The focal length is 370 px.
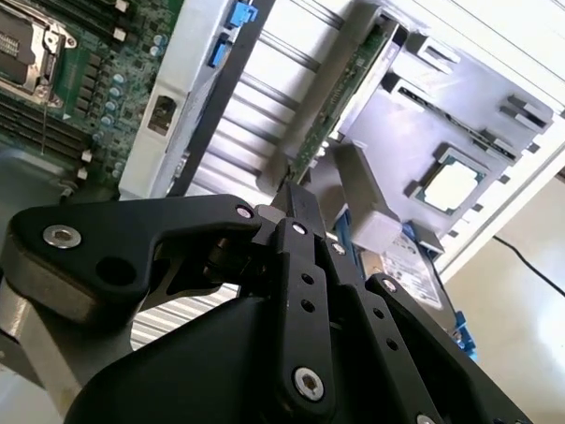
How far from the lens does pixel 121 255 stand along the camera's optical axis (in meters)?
0.072

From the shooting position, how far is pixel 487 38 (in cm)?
32.0

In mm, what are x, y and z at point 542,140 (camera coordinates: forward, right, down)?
(367, 259, -71)

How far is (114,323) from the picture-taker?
6.8cm

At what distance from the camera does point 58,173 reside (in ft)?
1.157

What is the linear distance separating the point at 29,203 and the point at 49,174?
5.1 centimetres

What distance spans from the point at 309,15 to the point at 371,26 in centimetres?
6.2

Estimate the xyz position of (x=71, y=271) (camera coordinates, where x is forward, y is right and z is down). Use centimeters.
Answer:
(6.3, -3.6, 1.0)

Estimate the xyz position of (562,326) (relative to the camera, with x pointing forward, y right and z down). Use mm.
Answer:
(1759, 1347, 549)

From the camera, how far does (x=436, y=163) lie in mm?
371

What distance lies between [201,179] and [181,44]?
23.1 centimetres

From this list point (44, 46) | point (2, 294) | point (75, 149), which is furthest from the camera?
point (75, 149)

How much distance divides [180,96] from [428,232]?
0.318 meters

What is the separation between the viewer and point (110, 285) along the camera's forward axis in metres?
0.066

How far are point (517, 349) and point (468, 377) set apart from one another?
2182 millimetres

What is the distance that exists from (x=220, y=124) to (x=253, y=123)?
0.104ft

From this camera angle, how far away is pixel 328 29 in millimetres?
316

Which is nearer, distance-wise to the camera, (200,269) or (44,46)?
(200,269)

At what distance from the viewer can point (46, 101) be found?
32.2 centimetres

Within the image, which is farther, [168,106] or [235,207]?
[168,106]

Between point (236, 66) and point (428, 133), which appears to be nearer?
point (236, 66)

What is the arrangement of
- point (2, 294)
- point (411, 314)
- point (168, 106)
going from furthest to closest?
point (168, 106) → point (411, 314) → point (2, 294)

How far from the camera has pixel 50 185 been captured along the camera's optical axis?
33.5 centimetres
